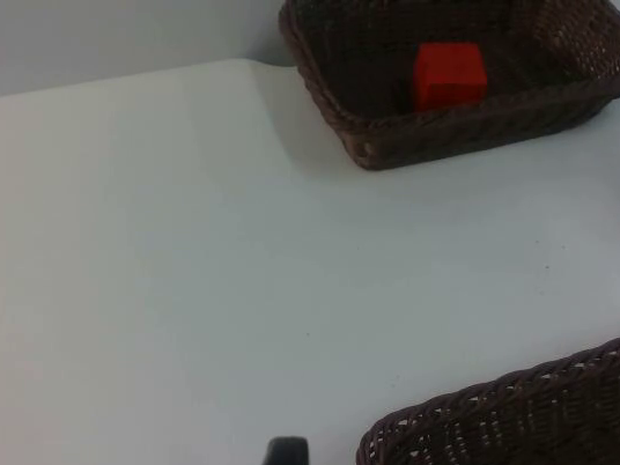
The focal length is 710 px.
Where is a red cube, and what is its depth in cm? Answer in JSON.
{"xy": [449, 78], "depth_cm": 57.7}
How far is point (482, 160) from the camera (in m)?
0.618
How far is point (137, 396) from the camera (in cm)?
47.9
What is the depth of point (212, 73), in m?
0.691
